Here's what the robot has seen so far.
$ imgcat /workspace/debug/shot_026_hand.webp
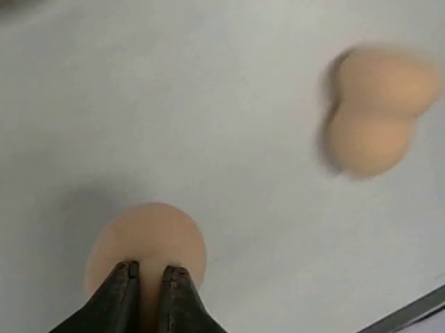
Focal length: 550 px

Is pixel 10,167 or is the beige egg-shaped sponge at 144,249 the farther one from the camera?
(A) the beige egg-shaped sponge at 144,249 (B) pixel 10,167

B

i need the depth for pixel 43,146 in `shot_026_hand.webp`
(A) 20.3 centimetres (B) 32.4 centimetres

A

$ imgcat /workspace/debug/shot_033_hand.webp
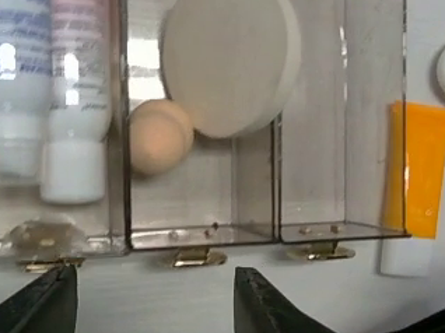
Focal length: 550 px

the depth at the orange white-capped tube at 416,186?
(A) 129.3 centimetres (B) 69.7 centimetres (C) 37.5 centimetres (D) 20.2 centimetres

C

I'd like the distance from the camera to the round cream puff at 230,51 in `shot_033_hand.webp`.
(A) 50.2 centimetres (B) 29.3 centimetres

B

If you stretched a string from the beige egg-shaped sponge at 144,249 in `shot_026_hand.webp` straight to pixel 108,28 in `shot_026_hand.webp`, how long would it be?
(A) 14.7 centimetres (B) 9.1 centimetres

B

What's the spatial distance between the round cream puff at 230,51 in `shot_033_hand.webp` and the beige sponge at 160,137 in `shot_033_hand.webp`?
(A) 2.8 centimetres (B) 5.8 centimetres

B

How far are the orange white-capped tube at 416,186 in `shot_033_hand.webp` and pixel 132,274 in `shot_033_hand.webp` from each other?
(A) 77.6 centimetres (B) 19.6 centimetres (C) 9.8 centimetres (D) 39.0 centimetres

B

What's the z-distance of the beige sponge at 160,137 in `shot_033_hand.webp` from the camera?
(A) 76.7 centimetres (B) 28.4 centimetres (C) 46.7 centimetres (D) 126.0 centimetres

B

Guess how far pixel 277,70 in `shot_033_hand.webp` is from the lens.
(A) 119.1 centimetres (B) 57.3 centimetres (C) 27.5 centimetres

C

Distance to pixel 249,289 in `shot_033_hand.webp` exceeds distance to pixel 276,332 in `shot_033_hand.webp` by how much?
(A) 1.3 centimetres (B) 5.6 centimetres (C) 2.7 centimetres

C

